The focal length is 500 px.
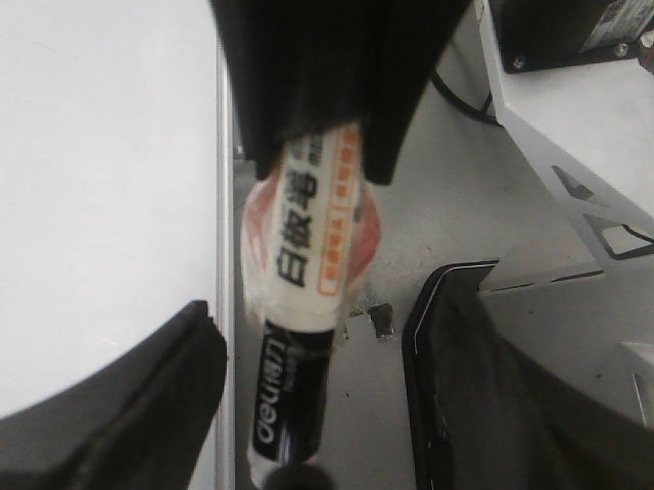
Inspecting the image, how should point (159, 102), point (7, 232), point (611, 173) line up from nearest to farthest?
point (7, 232)
point (611, 173)
point (159, 102)

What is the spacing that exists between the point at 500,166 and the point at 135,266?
931 mm

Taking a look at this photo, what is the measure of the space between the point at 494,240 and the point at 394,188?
9.30 inches

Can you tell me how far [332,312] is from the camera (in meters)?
0.10

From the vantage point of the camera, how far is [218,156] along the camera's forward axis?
0.43 m

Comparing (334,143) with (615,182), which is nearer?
(334,143)

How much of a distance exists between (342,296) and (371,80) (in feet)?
0.14

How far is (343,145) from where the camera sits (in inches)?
3.54

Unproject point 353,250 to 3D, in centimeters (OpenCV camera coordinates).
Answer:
(0.5, 0.6, 10.0)

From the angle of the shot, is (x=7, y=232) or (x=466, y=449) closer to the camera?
(x=466, y=449)

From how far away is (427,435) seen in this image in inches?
33.84

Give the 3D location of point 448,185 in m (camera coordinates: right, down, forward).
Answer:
(0.264, -0.081, 1.102)

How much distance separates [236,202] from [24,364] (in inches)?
8.02

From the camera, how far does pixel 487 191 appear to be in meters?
1.09

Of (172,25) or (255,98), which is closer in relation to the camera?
(255,98)

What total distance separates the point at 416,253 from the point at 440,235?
67 millimetres

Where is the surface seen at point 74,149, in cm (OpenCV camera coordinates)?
(-16.7, -4.8, 33.2)

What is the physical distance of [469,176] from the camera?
110.7 cm

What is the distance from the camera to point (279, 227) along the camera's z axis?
0.10 metres

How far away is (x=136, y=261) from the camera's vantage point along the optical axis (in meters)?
0.35

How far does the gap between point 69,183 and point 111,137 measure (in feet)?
0.16

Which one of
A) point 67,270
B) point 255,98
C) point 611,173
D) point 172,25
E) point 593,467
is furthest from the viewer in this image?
point 172,25

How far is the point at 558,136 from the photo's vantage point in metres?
0.37
